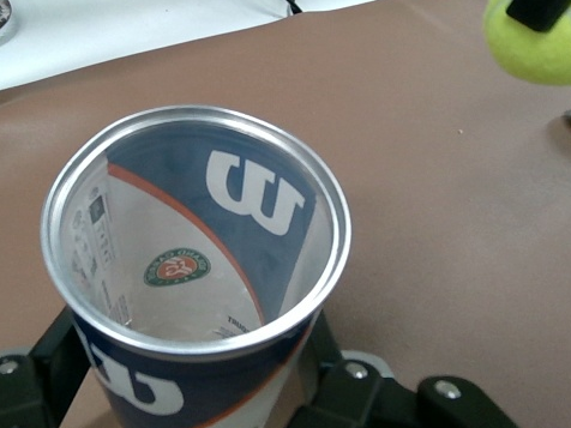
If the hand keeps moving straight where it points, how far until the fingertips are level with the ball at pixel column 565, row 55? 7.3cm
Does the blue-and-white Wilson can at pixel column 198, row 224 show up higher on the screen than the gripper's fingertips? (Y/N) Y
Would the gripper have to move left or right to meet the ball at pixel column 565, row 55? right
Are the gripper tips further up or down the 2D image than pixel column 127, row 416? up
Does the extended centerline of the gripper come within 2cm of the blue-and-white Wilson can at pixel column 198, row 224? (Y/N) N
